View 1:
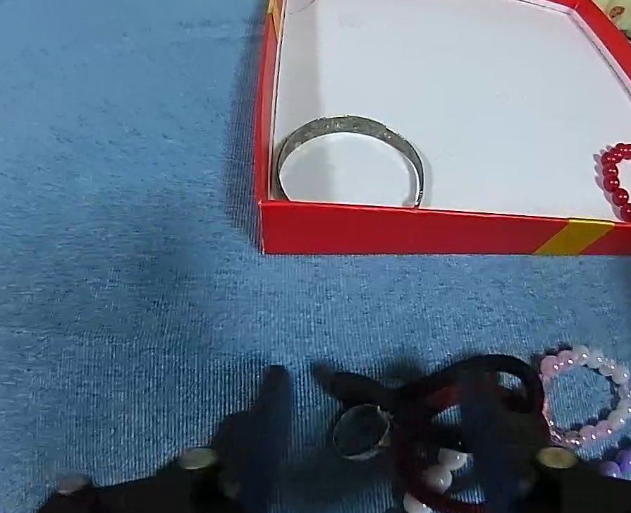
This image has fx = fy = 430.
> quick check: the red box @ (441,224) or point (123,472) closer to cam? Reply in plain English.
It looks like point (123,472) is nearer.
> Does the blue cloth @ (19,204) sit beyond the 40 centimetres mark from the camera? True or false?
False.
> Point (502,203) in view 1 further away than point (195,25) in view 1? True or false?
False.
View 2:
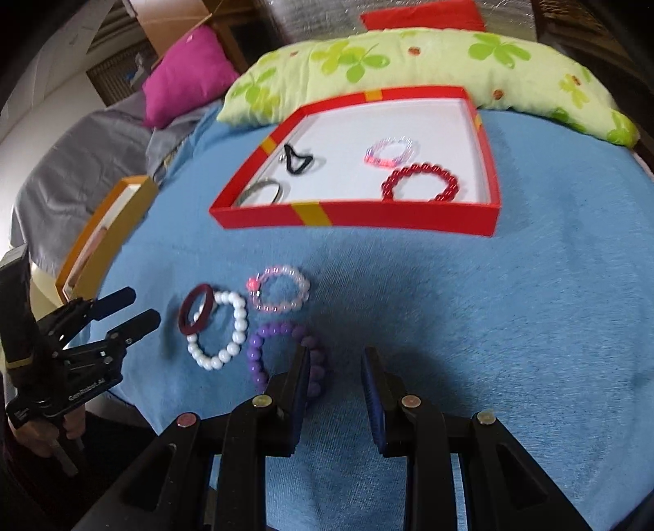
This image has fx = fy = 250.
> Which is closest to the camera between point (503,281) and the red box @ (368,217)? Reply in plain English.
I'd say point (503,281).
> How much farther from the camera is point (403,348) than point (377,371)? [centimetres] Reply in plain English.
That's about 3.6 centimetres.
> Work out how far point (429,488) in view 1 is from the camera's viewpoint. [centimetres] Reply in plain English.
I'd estimate 11.3 centimetres.
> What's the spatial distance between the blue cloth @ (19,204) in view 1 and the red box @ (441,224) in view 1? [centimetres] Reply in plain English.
That's roughly 18.3 centimetres.
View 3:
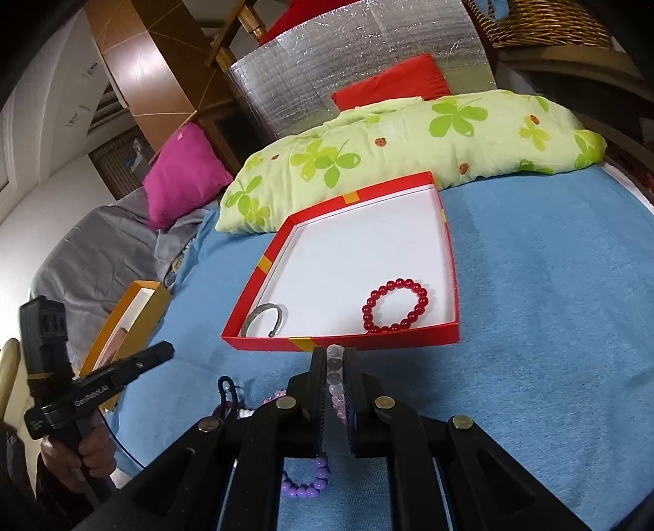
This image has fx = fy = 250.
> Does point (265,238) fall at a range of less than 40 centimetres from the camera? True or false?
False.
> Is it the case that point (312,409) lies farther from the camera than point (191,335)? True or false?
False.
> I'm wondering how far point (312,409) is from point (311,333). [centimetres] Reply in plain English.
approx 18.7 centimetres
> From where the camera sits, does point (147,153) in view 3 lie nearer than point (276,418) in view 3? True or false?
False.
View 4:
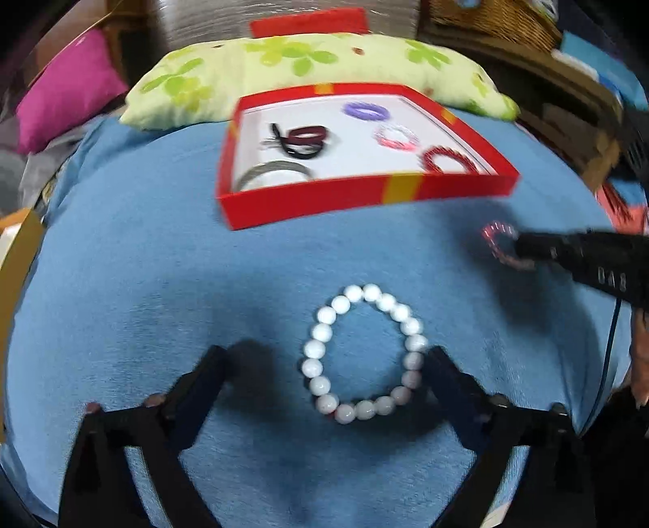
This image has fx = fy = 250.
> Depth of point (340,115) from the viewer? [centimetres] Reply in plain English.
I'd say 27.0 centimetres.
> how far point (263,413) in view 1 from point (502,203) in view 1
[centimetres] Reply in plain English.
~13.9 centimetres
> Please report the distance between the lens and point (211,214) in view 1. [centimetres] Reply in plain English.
16.9 centimetres or so.
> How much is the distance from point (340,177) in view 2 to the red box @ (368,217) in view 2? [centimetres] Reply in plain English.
About 7.9 centimetres, straight-line.
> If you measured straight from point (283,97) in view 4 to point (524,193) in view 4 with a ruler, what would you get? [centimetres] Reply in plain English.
About 34.9 centimetres, straight-line.
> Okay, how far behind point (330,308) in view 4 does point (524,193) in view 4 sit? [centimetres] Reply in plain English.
About 7.2 centimetres.
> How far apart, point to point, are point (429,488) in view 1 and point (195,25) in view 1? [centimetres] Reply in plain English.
It comes to 28.0 centimetres.
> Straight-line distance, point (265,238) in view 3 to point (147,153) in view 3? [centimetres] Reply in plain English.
approx 440.8 centimetres
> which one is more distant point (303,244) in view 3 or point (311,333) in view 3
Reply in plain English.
Point (303,244) in view 3 is further away.
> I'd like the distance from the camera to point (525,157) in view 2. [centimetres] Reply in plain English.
17.6 centimetres from the camera.
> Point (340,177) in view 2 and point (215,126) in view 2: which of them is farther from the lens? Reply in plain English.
Point (215,126) in view 2 is further.
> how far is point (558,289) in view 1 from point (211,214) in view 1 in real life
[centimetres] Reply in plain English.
~14.6 centimetres
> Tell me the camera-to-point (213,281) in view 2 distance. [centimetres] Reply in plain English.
It's about 21.6 centimetres away.
